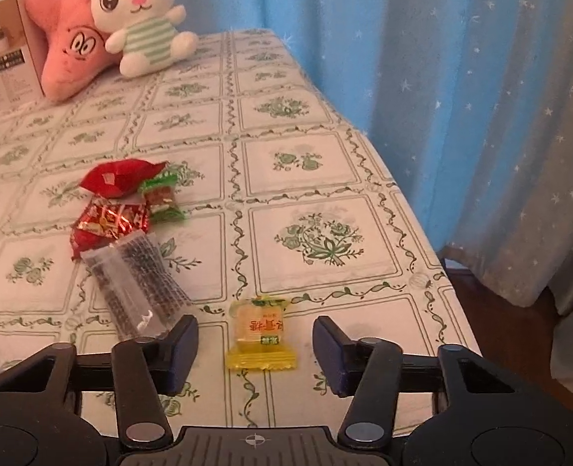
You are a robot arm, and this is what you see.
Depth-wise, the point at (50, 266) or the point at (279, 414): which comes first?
The point at (279, 414)
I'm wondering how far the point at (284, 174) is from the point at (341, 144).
6.3 cm
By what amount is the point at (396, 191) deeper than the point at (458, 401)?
20.0 cm
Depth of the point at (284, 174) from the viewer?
28.3 cm
